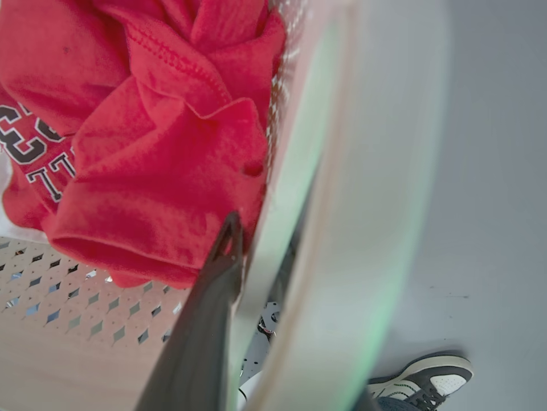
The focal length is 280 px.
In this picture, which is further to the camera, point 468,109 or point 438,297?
point 438,297

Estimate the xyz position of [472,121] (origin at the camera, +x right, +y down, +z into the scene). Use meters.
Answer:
(0.272, -0.116, 0.403)

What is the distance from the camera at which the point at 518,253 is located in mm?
485

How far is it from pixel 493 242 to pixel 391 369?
1.145 feet

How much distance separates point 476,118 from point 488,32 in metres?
0.11

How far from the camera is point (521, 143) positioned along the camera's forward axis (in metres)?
0.41

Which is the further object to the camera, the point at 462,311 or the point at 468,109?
the point at 462,311

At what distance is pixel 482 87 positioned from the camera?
384mm

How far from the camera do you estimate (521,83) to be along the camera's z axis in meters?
0.38

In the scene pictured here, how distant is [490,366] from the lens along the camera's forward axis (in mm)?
601

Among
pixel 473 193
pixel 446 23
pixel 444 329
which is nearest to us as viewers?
pixel 446 23

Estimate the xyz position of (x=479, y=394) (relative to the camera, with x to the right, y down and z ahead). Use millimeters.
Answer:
(456, 417, 641)

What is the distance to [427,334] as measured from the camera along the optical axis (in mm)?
577

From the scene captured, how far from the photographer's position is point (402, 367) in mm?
627

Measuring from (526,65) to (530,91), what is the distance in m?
0.04

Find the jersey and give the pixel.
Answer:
(144, 171)

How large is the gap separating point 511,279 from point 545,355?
0.23 meters

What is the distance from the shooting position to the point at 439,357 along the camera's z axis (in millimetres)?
594
